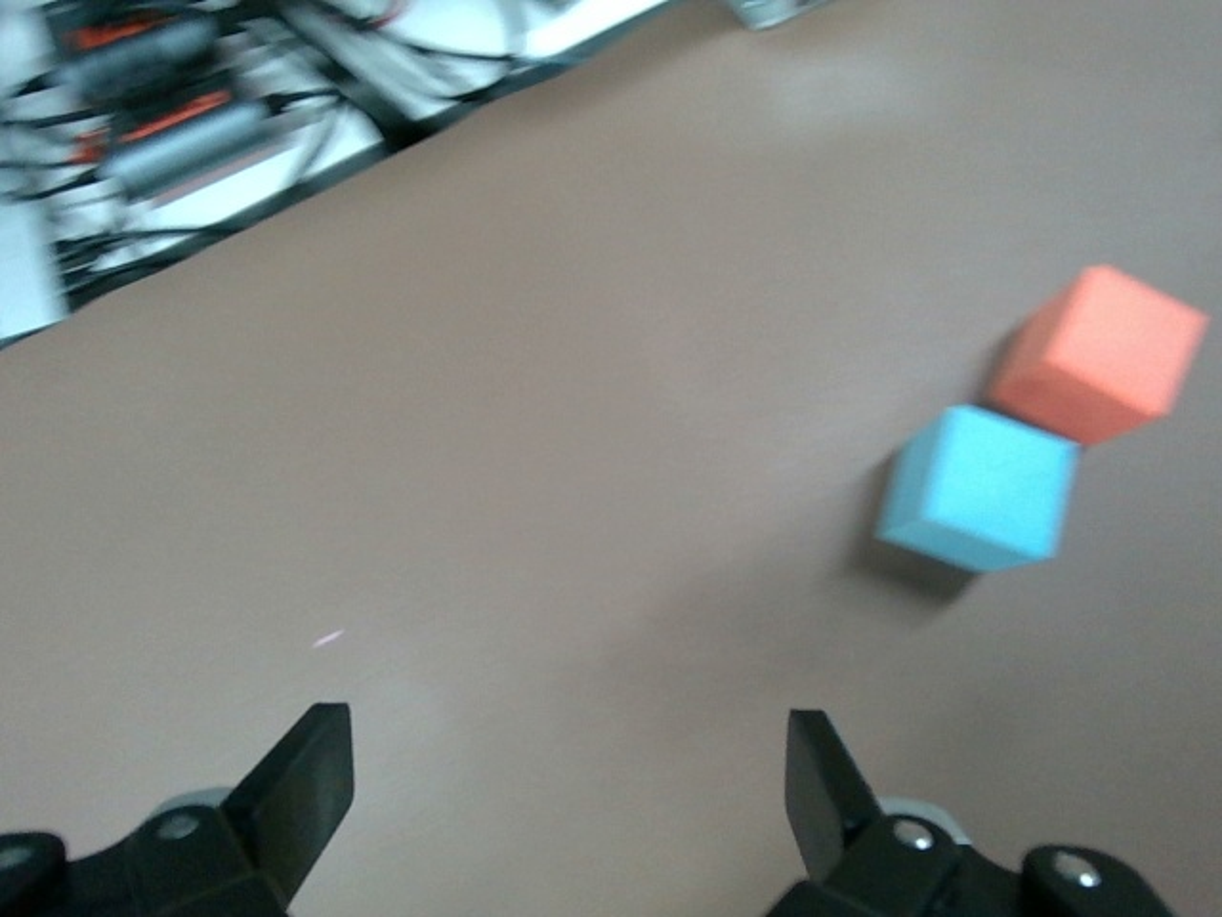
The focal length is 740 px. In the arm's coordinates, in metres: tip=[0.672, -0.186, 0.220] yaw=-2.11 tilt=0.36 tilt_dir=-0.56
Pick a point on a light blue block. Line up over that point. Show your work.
Light blue block: pixel (978, 495)
Going straight down, the gripper lands at: (597, 704)
Offset right in the image ≈ 0.182 m
Offset up in the image ≈ 0.091 m
Image right, in the arm's axes = (cos(yaw), sin(yaw)) = (cos(-2.11), sin(-2.11)) = (-0.513, -0.858)
Image up, in the arm's axes = (-sin(yaw), cos(yaw)) = (0.858, -0.513)
Move = offset right * image right + offset up * image up = 0.182 * (-0.513, -0.858) + 0.091 * (0.858, -0.513) = (-0.015, -0.203) m
New position = tip + move = (0.672, -0.186) + (-0.015, -0.203) = (0.657, -0.389) m
Length of the move = sqrt((-0.015)^2 + (-0.203)^2) = 0.204 m
Lined up to begin with (within 0.02 m)? 0.204 >= 0.02, so no
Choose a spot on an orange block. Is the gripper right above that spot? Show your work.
Orange block: pixel (1096, 363)
Going straight down, the gripper lands at: (597, 704)
Offset right in the image ≈ 0.253 m
Offset up in the image ≈ 0.158 m
Image right, in the arm's axes = (cos(yaw), sin(yaw)) = (cos(-2.11), sin(-2.11)) = (-0.513, -0.858)
Image up, in the arm's axes = (-sin(yaw), cos(yaw)) = (0.858, -0.513)
Move = offset right * image right + offset up * image up = 0.253 * (-0.513, -0.858) + 0.158 * (0.858, -0.513) = (0.006, -0.298) m
New position = tip + move = (0.672, -0.186) + (0.006, -0.298) = (0.678, -0.484) m
Length of the move = sqrt(0.006^2 + (-0.298)^2) = 0.298 m
Lined up (within 0.02 m)? 0.298 >= 0.02, so no
